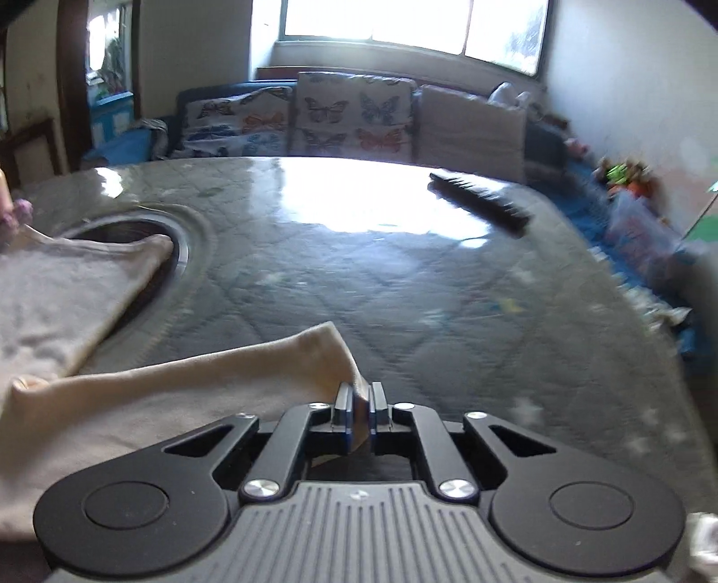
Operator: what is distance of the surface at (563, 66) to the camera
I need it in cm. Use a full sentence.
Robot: The surface at (563, 66) is at a depth of 161.5 cm.
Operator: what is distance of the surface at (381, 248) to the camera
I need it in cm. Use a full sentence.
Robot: The surface at (381, 248) is at a depth of 31.2 cm.
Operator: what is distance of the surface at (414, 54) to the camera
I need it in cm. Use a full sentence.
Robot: The surface at (414, 54) is at a depth of 188.3 cm.
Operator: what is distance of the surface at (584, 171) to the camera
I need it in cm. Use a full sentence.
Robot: The surface at (584, 171) is at a depth of 143.1 cm.
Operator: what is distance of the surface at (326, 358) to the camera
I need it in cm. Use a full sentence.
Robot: The surface at (326, 358) is at a depth of 16.4 cm.
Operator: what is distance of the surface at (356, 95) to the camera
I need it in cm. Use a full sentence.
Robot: The surface at (356, 95) is at a depth of 142.0 cm.
